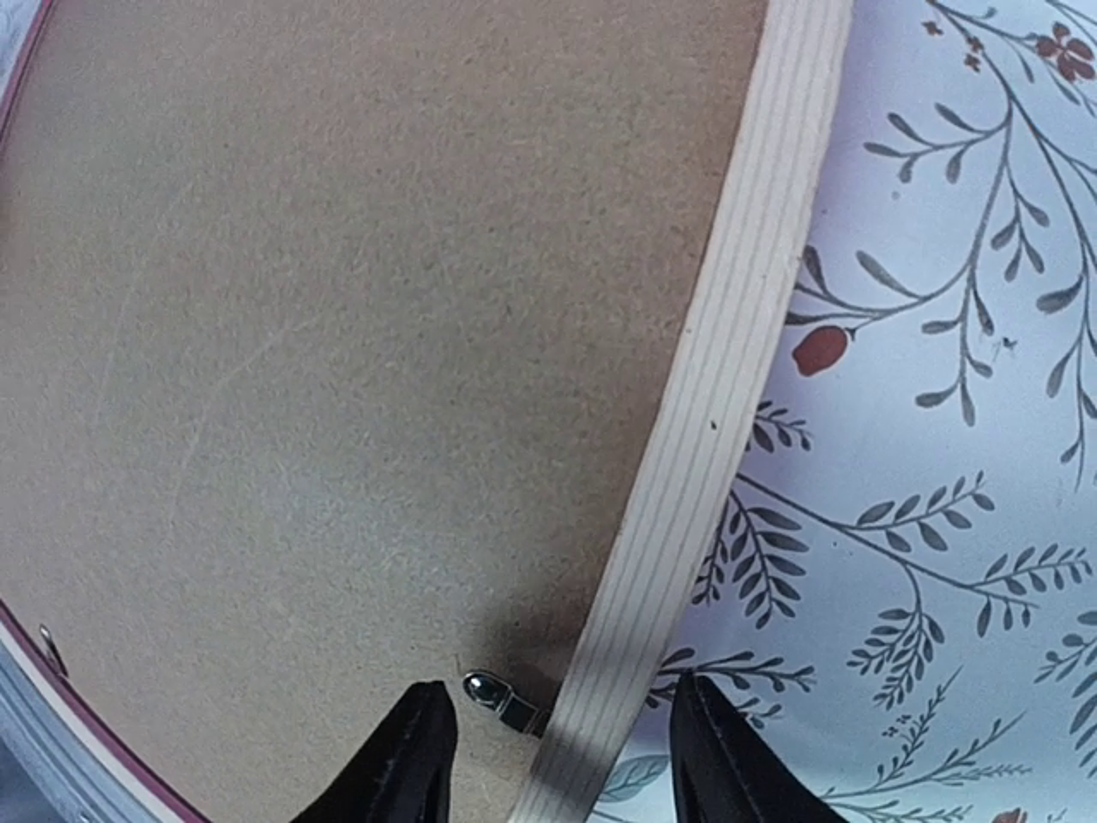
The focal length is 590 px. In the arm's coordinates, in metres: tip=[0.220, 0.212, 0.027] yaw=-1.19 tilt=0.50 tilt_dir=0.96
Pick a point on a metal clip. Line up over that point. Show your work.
Metal clip: at (485, 686)
Spot straight below the gripper: (563, 701)
Gap right in the picture ≈ -0.019 m
Gap up in the picture ≈ -0.004 m
Picture right, in the arm's axes = (cos(yaw), sin(yaw)) = (cos(-1.19), sin(-1.19)) = (0.372, -0.928)
Picture up, in the arm's axes = (-sin(yaw), cos(yaw)) = (0.928, 0.372)
Move = gap right × picture right + gap up × picture up = -0.019 × (0.372, -0.928) + (-0.004) × (0.928, 0.372) = (-0.011, 0.016) m
Goal = tip + move = (0.220, 0.212) + (-0.011, 0.016) = (0.209, 0.228) m
Length of the move = √((-0.011)² + 0.016²) = 0.019 m
Lined up already (within 0.02 m)? 0.019 < 0.02, so yes
